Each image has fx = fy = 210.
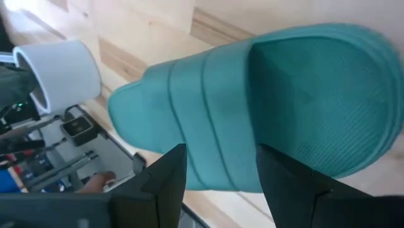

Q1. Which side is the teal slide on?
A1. right

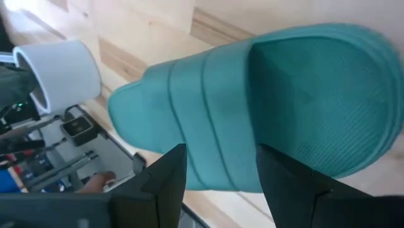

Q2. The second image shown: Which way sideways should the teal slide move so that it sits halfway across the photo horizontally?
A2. left

